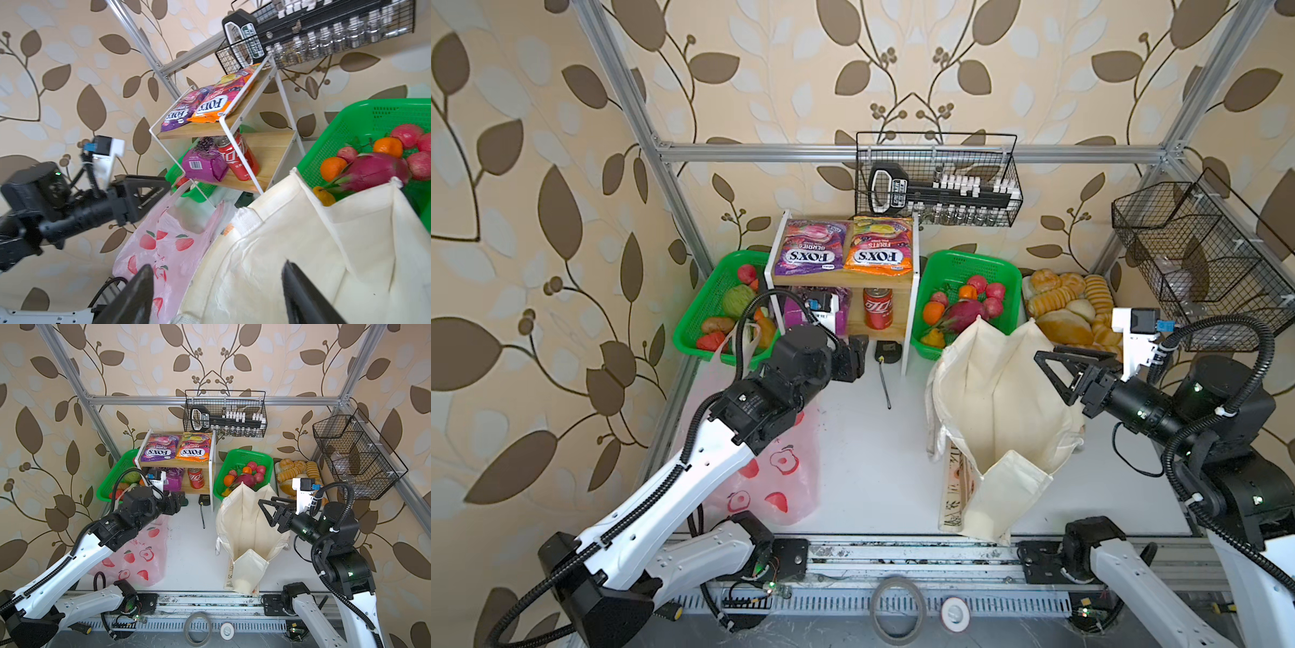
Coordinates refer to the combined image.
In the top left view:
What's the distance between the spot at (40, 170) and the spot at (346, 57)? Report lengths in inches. 27.2 in
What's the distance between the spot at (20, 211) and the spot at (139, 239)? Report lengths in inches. 16.1 in
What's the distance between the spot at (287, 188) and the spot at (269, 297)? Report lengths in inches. 6.9 in
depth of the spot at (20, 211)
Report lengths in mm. 305 mm
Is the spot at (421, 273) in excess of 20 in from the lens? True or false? false
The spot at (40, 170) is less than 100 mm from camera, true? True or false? false
